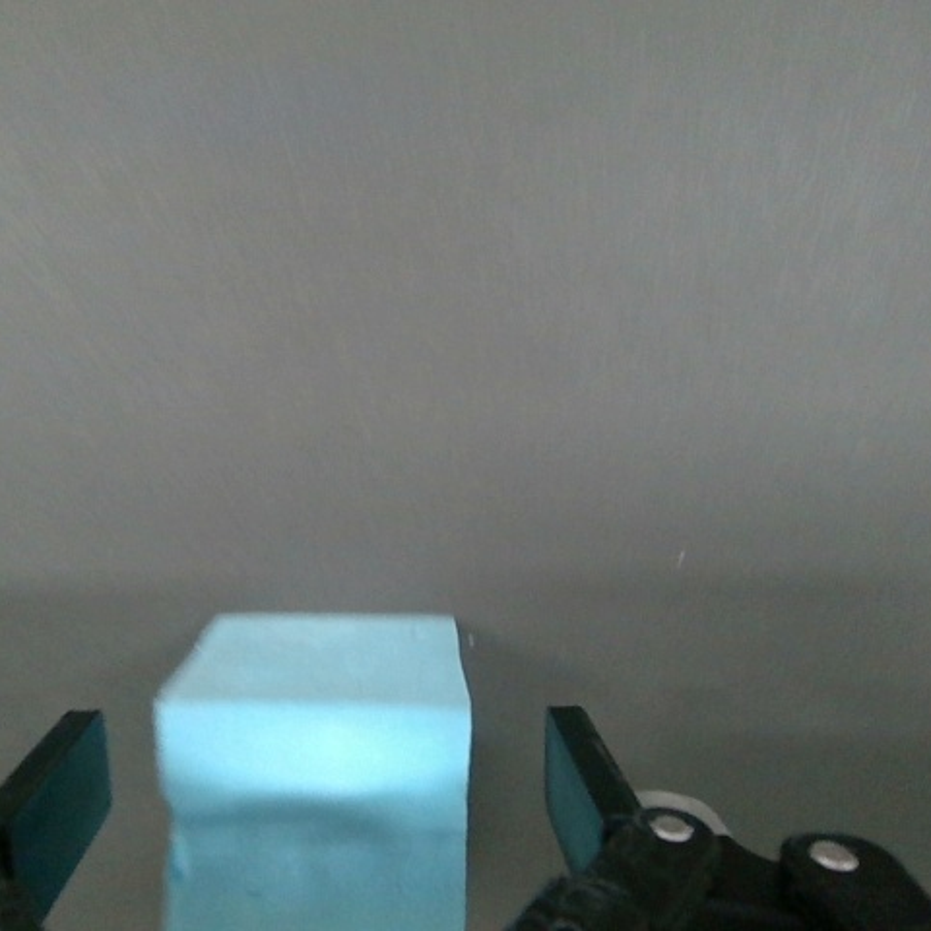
[request] How far is the blue block near (313, 736) from where the fingertips are?
[reply] 33 millimetres
